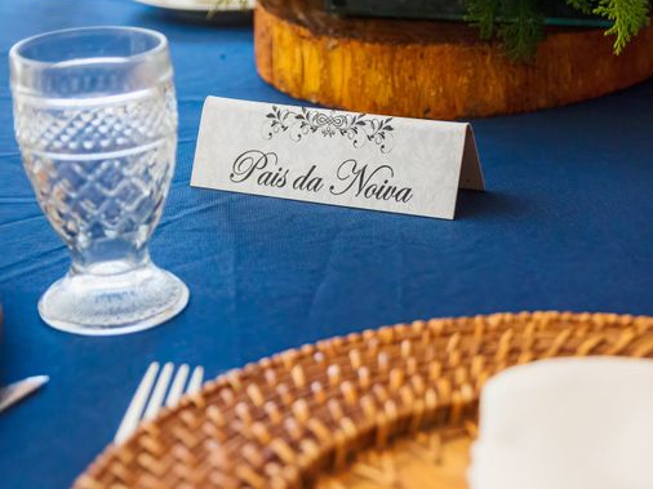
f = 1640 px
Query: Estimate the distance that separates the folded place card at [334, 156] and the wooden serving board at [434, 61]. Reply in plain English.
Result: The vector from the folded place card at [334, 156] to the wooden serving board at [434, 61] has a length of 13.2 cm.
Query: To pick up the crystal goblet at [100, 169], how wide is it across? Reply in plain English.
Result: Width-wise, the crystal goblet at [100, 169] comes in at 7.0 cm.
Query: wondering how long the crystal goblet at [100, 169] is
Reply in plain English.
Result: The estimated length of the crystal goblet at [100, 169] is 14.5 cm.
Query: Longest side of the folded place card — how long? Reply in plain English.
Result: Along its longest axis, the folded place card measures 15.9 cm.
